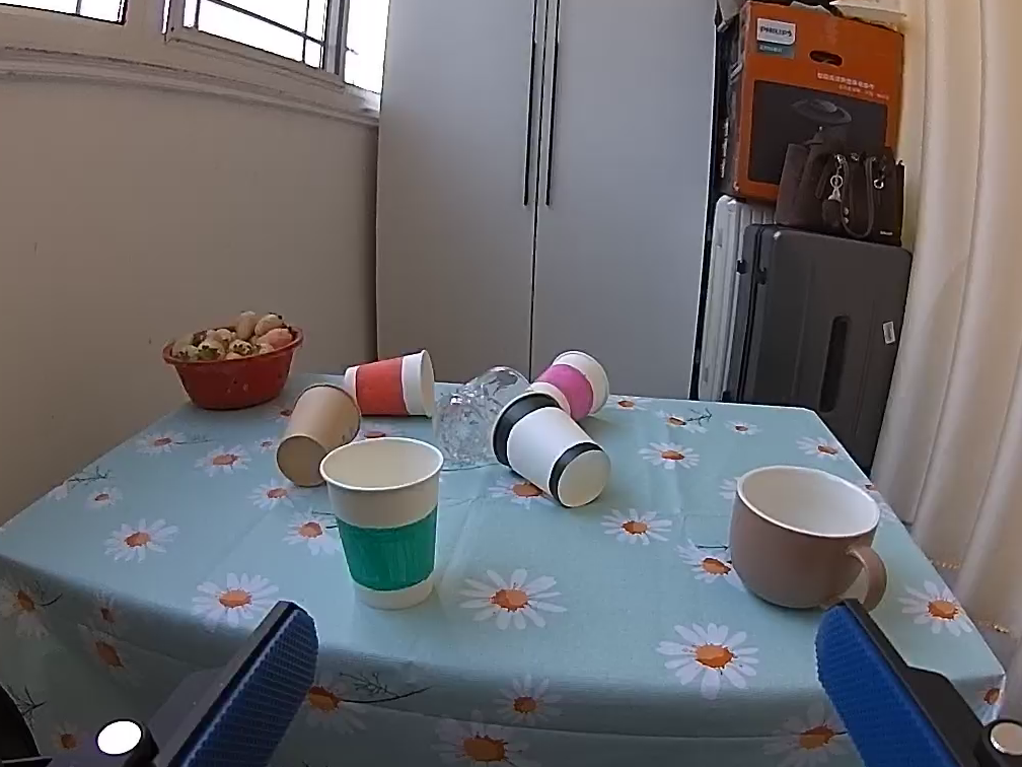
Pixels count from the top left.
### What's the length of the vector from the orange box seen at <803, 72> to the green-sleeved cup seen at <380, 480>?
150.4 cm

### Teleop here, how wide is the green-sleeved cup seen at <380, 480> so I can set the jaws?
5.8 cm

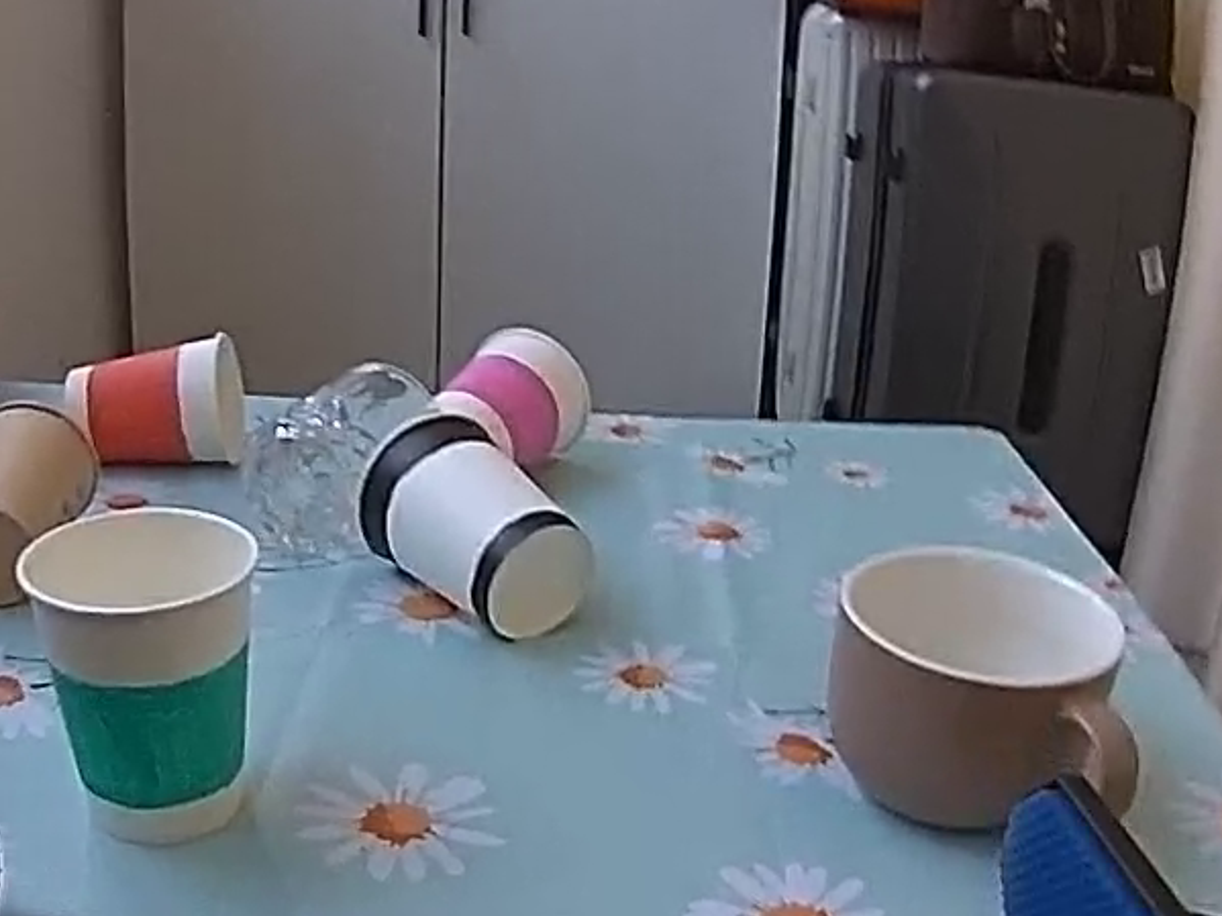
### What's the length of the vector from the green-sleeved cup seen at <137, 602> to the tan cup seen at <1021, 694>?
26.9 cm

